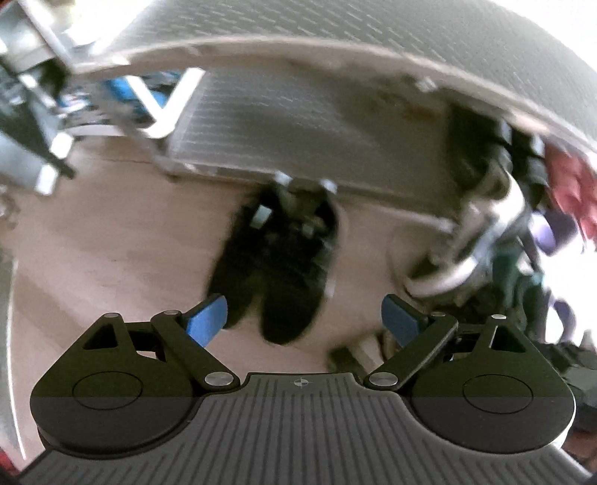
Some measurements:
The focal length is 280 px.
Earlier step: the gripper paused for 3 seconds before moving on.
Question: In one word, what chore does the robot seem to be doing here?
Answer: Tidying

Question: how far away is the spot seen at (299, 123) from the camera in this shot
Answer: It's roughly 47.5 cm from the lens.

Question: Point (494, 304) or point (224, 212), farther from camera?
Answer: Point (224, 212) is further.

Question: Point (283, 283): more than 20 cm from the lens or not?
Answer: yes

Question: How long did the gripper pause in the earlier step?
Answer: 3 seconds

Question: What depth does the camera see point (448, 149) at?
Answer: About 45.2 cm.

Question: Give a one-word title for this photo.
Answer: Shoes

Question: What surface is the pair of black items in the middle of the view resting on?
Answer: A light brownish floor

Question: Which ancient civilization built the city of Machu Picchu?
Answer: The Inca civilization built Machu Picchu in the 15th century.

